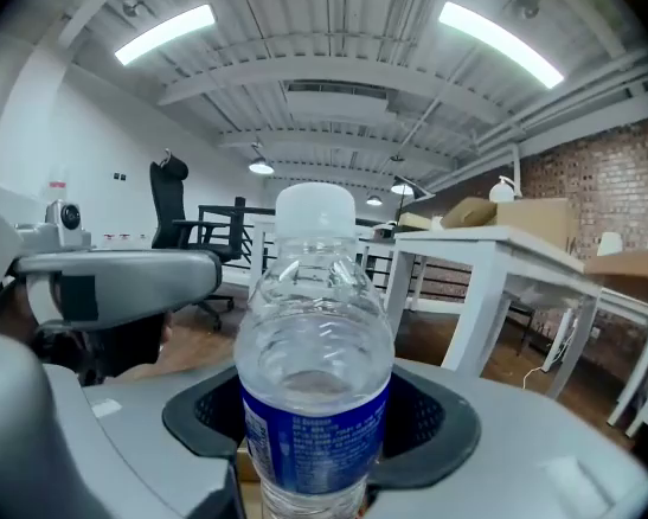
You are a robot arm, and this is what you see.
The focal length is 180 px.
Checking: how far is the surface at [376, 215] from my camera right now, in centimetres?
Approximately 562.6 centimetres.
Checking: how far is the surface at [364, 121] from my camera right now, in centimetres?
Approximately 244.5 centimetres.
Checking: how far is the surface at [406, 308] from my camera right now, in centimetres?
Approximately 208.0 centimetres.
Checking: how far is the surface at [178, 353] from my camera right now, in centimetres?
Approximately 74.8 centimetres.
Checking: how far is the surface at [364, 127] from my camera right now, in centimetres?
Approximately 309.9 centimetres.
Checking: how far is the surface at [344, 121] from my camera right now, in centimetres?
Approximately 252.0 centimetres.
